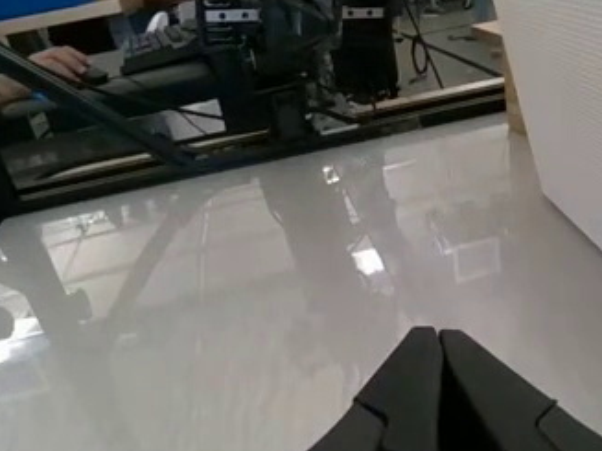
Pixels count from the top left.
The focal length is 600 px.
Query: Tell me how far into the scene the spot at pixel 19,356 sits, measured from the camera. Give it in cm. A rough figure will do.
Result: about 48 centimeters
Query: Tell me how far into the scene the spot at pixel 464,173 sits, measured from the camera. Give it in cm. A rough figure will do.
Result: about 63 centimeters
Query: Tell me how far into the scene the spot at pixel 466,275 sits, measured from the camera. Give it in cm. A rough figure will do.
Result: about 44 centimeters
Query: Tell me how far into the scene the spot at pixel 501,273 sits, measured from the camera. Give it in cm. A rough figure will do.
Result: about 44 centimeters
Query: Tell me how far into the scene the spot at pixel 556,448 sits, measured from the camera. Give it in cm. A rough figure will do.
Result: about 6 centimeters
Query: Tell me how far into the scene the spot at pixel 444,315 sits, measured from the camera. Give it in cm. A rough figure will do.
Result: about 40 centimeters
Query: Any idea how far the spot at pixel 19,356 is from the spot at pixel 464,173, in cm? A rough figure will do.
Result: about 44 centimeters
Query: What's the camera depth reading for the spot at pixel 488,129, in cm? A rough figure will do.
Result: about 74 centimeters
